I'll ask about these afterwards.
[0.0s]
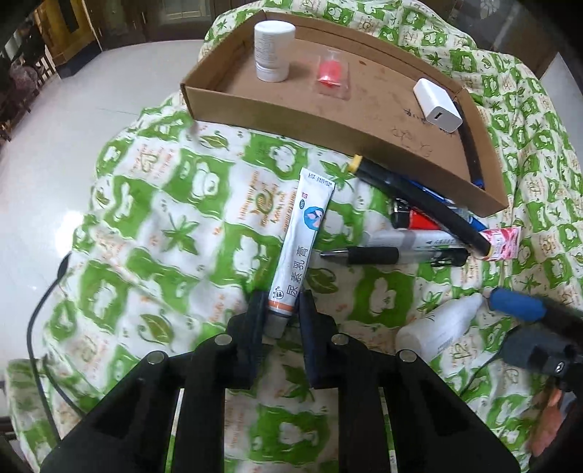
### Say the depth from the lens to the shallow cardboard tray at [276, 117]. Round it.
13 cm

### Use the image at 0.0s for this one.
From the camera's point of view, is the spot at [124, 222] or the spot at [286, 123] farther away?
The spot at [286, 123]

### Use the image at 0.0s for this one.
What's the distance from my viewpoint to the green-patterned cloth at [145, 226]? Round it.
11 cm

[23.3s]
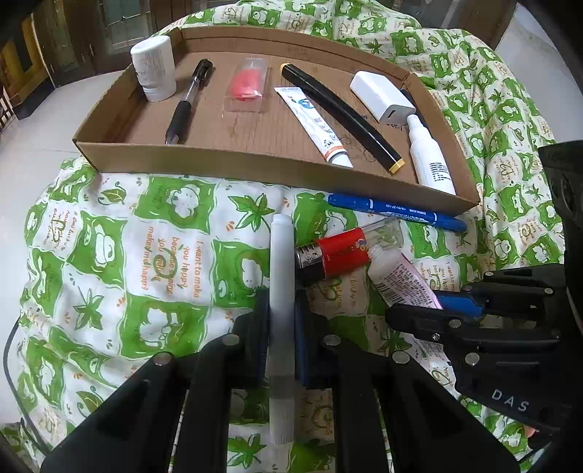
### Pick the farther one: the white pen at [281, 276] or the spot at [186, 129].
The spot at [186, 129]

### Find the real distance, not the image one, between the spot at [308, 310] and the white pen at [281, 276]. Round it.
2 cm

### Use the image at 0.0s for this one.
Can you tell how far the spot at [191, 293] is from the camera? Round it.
11 cm

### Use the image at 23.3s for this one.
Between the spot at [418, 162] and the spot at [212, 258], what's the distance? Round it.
17 cm

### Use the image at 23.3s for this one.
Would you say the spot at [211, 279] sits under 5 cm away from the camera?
No

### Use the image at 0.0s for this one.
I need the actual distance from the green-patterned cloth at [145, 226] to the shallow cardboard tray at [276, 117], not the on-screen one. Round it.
11 cm

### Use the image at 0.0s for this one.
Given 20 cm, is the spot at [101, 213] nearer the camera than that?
Yes

